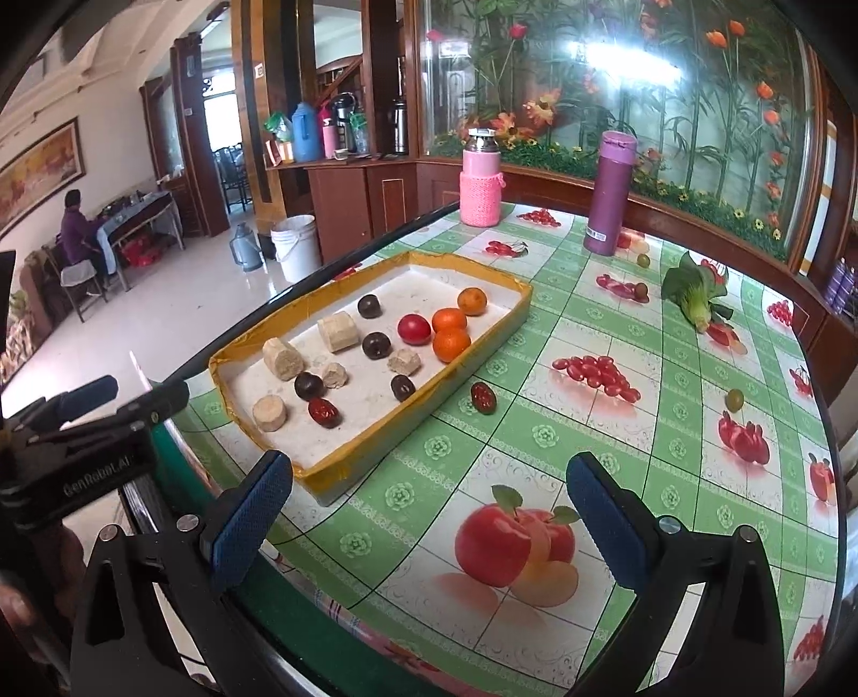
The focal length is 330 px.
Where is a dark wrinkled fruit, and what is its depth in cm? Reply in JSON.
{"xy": [483, 398], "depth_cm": 26.4}
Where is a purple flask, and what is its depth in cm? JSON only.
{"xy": [618, 151], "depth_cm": 37.5}
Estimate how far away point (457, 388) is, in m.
0.287
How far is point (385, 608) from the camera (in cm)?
15.4
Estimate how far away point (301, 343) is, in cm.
33.6
